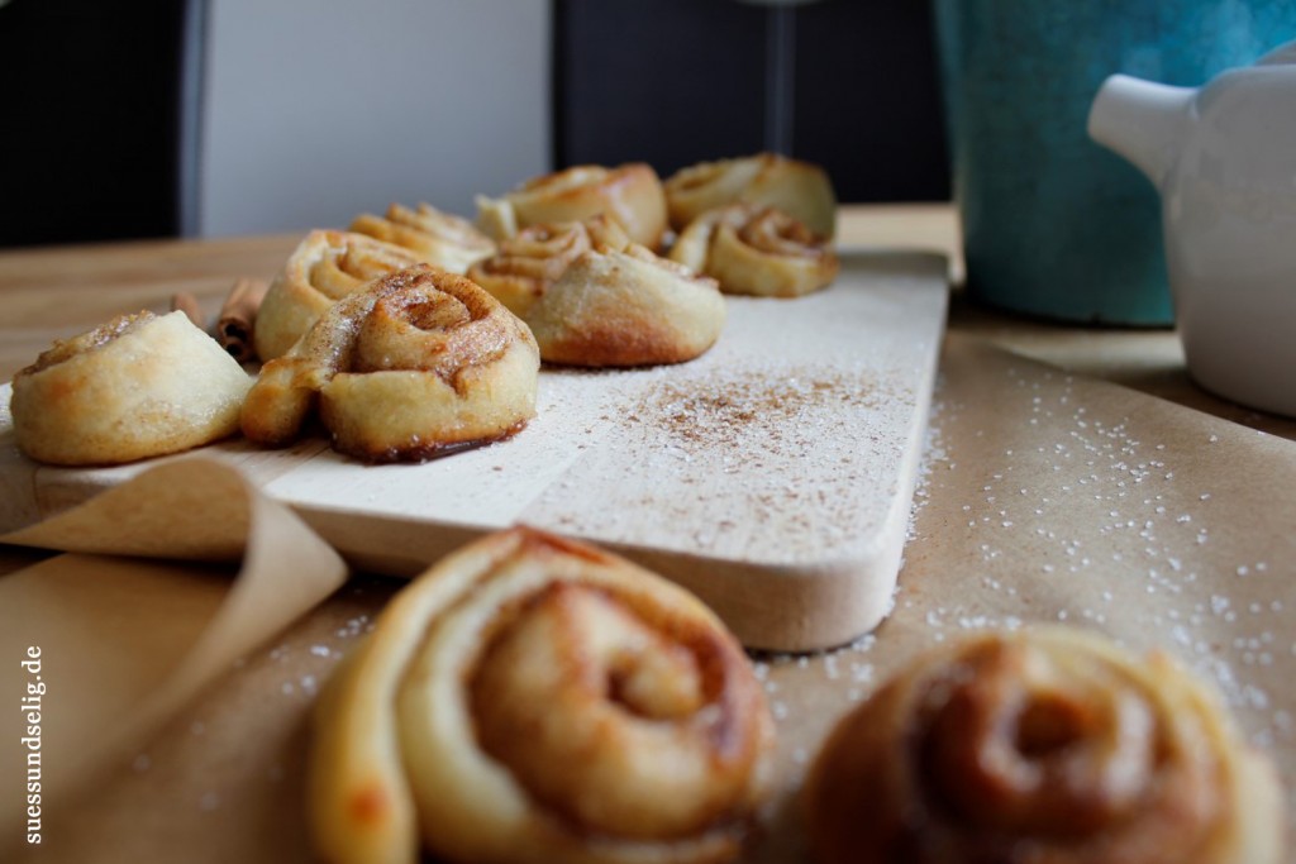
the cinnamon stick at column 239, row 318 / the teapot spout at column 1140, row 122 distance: 281 millimeters
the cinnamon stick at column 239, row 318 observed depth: 519 millimeters
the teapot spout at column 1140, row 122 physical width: 26 millimeters
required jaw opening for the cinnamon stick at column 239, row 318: 11 millimeters
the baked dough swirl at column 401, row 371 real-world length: 76 millimeters
